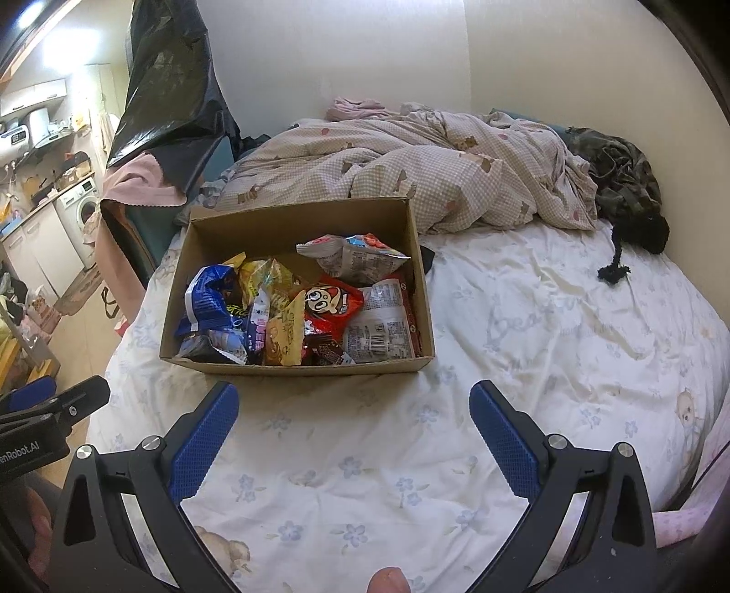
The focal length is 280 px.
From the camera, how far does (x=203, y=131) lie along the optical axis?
2.089ft

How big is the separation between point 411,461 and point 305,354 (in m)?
0.147

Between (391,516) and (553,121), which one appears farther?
(553,121)

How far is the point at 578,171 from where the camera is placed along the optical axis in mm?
469

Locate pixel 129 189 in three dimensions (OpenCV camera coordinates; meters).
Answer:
(-0.500, -0.253, 0.438)

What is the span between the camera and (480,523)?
169 mm

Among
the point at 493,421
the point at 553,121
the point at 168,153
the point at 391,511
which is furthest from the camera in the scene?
the point at 553,121

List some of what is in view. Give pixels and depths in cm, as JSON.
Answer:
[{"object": "crumpled checked duvet", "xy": [411, 174], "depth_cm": 48.2}, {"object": "silver-backed packet", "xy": [351, 258], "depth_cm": 29.7}]

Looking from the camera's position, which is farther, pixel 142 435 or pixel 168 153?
pixel 168 153

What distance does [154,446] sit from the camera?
0.197 feet

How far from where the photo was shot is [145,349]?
35.5 cm

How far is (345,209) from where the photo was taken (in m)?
0.313

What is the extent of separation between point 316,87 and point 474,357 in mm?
1666

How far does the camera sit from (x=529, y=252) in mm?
436

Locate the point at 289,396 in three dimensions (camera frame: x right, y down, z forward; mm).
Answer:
(-72, 105, 299)

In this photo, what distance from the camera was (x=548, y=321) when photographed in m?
0.304

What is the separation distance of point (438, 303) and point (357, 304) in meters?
0.148

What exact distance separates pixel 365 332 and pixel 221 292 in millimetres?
168
